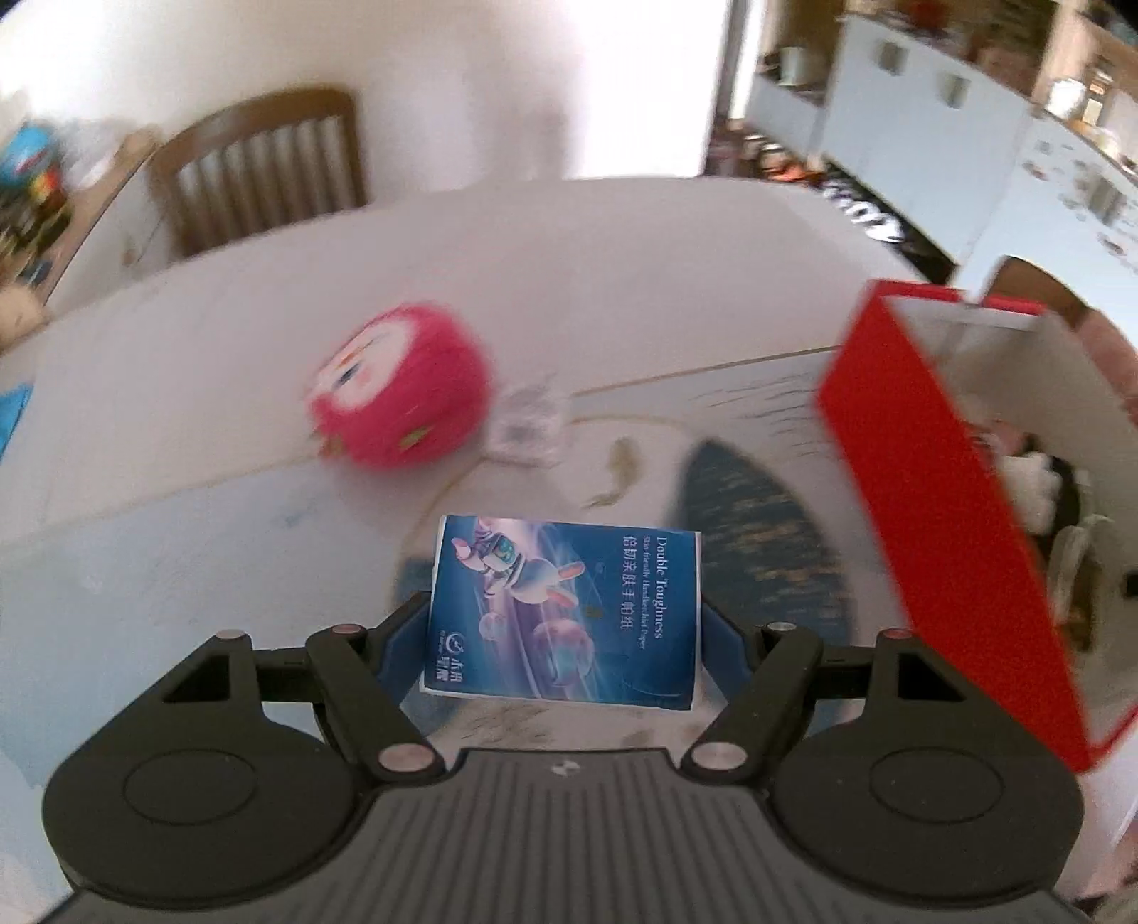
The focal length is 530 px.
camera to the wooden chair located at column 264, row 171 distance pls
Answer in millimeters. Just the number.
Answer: 830
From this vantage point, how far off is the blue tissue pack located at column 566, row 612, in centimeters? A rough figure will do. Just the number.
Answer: 13
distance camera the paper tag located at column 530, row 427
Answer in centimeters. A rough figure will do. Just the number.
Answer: 30
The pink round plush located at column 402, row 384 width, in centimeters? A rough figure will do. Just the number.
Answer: 9
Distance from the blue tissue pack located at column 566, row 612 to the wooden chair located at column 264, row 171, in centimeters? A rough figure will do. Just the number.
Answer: 114
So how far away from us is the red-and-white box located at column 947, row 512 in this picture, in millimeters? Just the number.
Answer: 215
